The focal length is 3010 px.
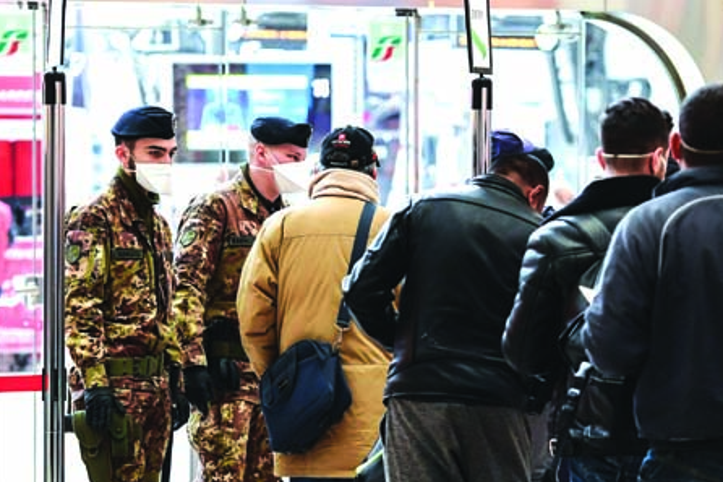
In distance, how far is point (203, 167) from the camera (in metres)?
13.7

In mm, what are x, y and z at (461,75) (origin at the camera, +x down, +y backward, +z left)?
(-781, -14212, -471)

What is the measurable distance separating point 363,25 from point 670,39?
1413 millimetres

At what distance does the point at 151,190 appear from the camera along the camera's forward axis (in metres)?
9.67

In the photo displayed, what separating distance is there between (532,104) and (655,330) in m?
7.98

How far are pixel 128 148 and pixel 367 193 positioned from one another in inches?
38.9

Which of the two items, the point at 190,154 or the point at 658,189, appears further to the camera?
the point at 190,154

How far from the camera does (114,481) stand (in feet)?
30.9

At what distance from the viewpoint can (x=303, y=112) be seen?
1363 cm

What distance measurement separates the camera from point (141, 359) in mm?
9556

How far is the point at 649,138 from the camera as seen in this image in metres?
7.05

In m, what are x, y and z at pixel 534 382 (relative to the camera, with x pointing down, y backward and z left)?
(0.37, -7.83, -0.45)

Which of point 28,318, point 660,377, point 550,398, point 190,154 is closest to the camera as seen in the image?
point 660,377

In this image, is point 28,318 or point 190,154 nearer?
point 190,154

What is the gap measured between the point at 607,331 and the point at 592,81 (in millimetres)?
7830

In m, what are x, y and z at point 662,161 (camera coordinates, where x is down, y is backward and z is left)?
(-0.19, -7.15, -0.72)

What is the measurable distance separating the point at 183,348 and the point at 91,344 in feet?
1.67

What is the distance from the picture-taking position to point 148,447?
31.7 feet

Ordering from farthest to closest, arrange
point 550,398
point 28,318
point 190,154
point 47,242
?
point 28,318 > point 190,154 > point 47,242 > point 550,398

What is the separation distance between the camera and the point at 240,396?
10.1 metres

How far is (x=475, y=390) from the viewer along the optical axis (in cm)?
784

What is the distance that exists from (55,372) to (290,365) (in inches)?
41.0

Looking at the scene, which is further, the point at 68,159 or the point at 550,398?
the point at 68,159
